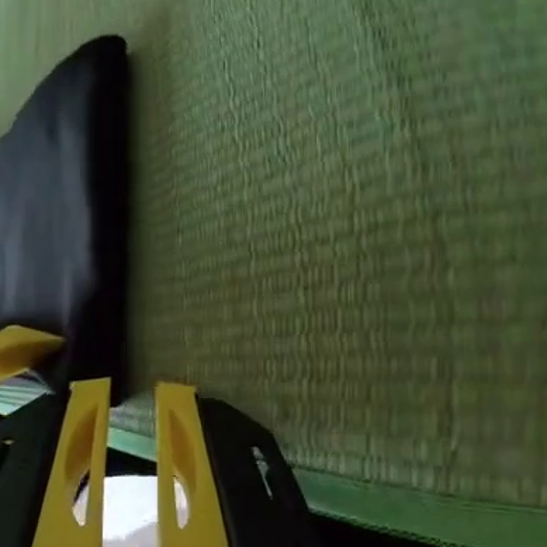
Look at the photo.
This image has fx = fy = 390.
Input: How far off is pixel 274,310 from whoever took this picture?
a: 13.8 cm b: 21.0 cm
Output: a: 13.8 cm
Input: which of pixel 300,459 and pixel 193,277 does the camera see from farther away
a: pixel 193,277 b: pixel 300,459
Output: a: pixel 193,277
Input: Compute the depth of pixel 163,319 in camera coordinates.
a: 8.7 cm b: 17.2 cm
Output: b: 17.2 cm
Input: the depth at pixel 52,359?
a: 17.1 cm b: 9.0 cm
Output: a: 17.1 cm
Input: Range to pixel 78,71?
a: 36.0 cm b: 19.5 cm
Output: b: 19.5 cm
